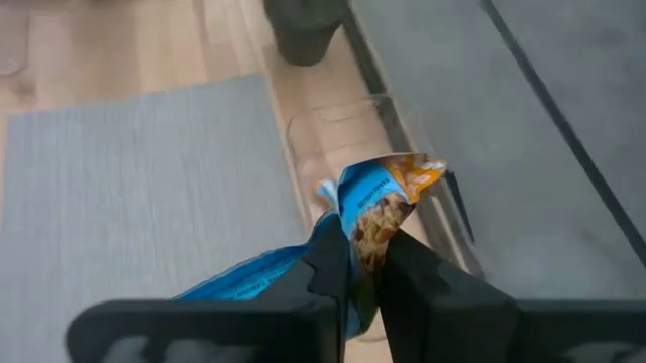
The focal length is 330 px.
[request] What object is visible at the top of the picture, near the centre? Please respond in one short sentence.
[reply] It is a dark, round container resembling a cup.
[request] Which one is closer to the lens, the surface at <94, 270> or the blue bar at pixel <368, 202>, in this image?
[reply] blue bar at pixel <368, 202>
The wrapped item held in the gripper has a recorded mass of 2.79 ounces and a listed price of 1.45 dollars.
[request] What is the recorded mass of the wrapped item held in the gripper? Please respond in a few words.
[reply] 2.79 ounces
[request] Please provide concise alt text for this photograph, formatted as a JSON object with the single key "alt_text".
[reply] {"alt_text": "A black gripper holds a blue and orange wrapper above a wooden surface with a grey mat and a clear container."}
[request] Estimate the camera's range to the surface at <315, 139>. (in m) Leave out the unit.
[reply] 0.483
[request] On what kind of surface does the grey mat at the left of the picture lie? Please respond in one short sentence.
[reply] The grey mat lies on a light wooden surface.
